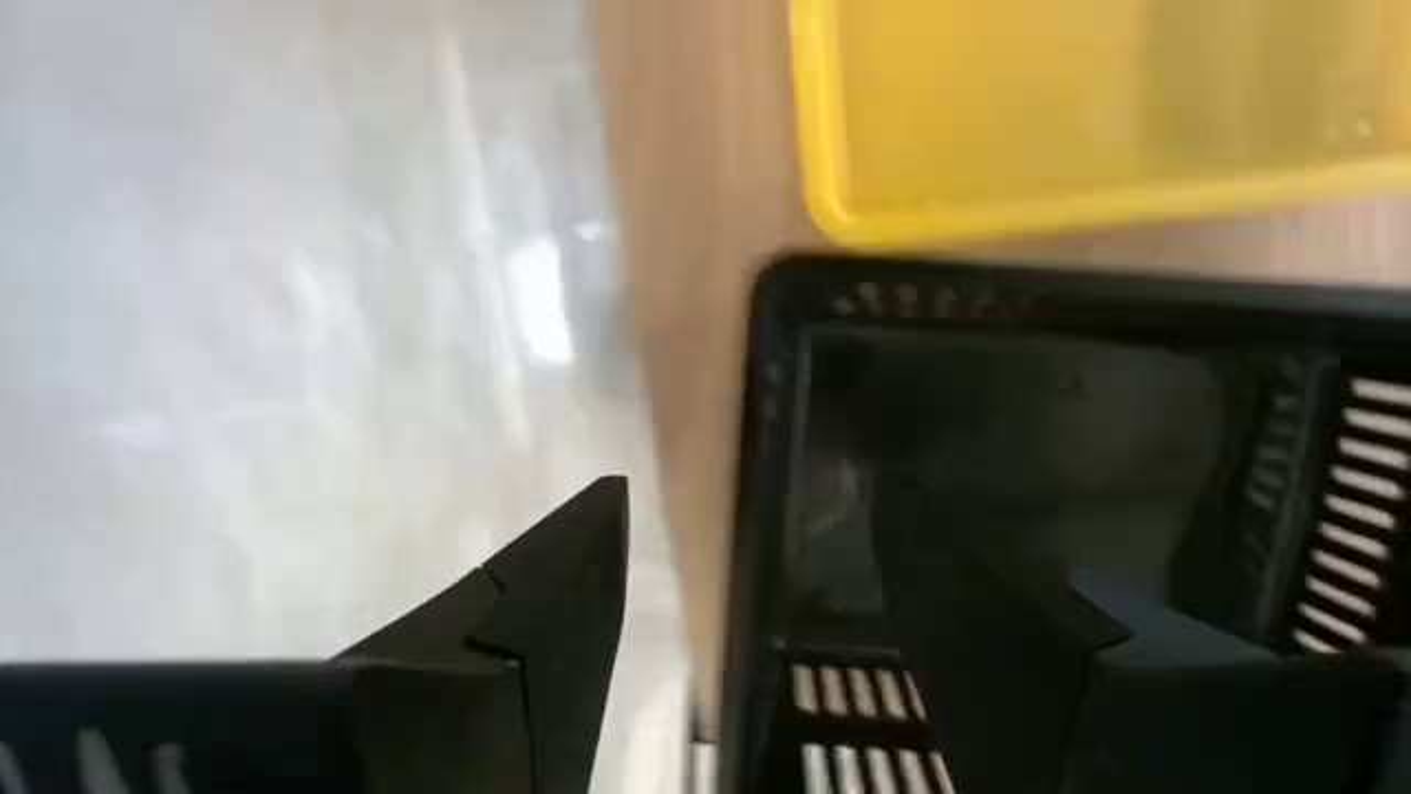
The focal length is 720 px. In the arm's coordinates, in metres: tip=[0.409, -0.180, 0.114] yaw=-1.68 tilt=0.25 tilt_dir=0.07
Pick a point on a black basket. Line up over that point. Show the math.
Black basket: at (1226, 387)
Where the gripper would land: (752, 415)
Error right in the image ≈ 0.136 m
Error up in the image ≈ 0.011 m
Image right, in the arm's axes = (cos(yaw), sin(yaw)) = (cos(-1.68), sin(-1.68)) = (-0.109, -0.994)
Image up, in the arm's axes = (-sin(yaw), cos(yaw)) = (0.994, -0.109)
Move = error right × image right + error up × image up = 0.136 × (-0.109, -0.994) + 0.011 × (0.994, -0.109) = (-0.004, -0.136) m
Goal = tip + move = (0.409, -0.180) + (-0.004, -0.136) = (0.405, -0.316) m
Distance to move = √((-0.004)² + (-0.136)²) = 0.136 m
Already lined up (within 0.02 m)? 0.136 ≥ 0.02, so no
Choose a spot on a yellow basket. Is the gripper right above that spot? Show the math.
Yellow basket: at (1006, 117)
Where the gripper would land: (752, 415)
Error right in the image ≈ 0.073 m
Error up in the image ≈ 0.088 m
Image right, in the arm's axes = (cos(yaw), sin(yaw)) = (cos(-1.68), sin(-1.68)) = (-0.109, -0.994)
Image up, in the arm's axes = (-sin(yaw), cos(yaw)) = (0.994, -0.109)
Move = error right × image right + error up × image up = 0.073 × (-0.109, -0.994) + 0.088 × (0.994, -0.109) = (0.080, -0.082) m
Goal = tip + move = (0.409, -0.180) + (0.080, -0.082) = (0.489, -0.262) m
Distance to move = √(0.080² + (-0.082)²) = 0.115 m
Lined up (within 0.02 m)? 0.115 ≥ 0.02, so no
